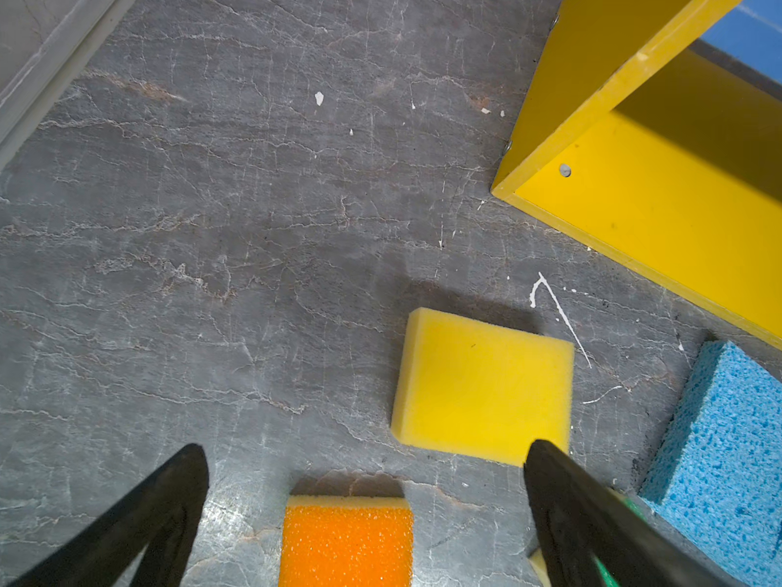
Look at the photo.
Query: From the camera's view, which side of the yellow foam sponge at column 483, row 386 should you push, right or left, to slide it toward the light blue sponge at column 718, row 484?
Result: left
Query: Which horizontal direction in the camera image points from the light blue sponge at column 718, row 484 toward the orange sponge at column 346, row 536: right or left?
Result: left
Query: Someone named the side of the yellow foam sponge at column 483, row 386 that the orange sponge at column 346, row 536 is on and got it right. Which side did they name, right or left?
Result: left
